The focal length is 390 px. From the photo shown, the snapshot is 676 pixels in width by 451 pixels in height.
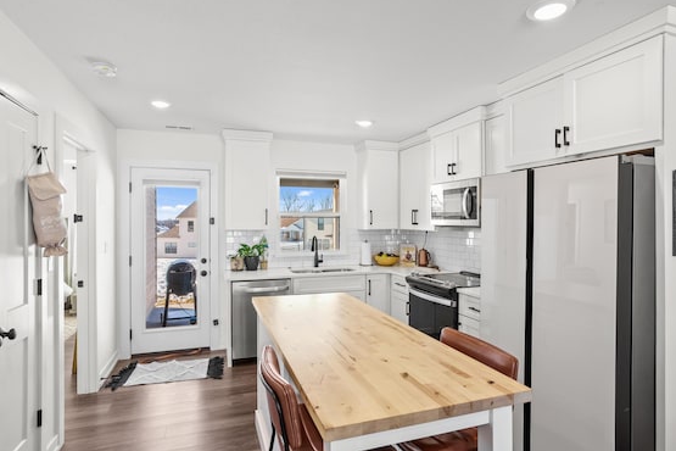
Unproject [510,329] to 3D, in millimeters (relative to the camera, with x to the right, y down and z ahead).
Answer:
(1064, 639, 2410)

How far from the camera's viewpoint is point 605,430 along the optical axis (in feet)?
6.09

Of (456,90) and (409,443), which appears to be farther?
(456,90)

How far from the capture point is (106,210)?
12.3 feet

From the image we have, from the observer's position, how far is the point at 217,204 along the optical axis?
4479mm

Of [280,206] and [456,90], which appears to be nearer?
[456,90]

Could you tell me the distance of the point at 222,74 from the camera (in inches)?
103

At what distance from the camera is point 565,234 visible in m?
2.05

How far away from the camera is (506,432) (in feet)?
4.30

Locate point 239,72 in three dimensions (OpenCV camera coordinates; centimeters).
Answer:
(-65, -101, 256)

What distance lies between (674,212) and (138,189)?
449 cm

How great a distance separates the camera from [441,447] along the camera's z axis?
1518mm

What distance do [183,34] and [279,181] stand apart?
2804mm

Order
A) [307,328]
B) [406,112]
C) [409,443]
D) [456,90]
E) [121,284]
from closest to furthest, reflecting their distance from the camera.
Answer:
1. [409,443]
2. [307,328]
3. [456,90]
4. [406,112]
5. [121,284]

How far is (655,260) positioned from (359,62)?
1.88 m

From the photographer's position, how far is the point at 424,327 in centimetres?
361

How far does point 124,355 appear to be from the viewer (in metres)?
4.23

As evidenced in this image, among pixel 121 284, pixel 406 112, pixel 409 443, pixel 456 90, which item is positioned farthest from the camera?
pixel 121 284

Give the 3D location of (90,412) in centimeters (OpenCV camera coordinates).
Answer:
(-190, 144, 306)

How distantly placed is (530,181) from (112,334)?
161 inches

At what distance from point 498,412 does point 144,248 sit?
401 cm

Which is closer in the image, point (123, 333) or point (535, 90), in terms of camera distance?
point (535, 90)

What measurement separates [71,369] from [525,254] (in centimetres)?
428
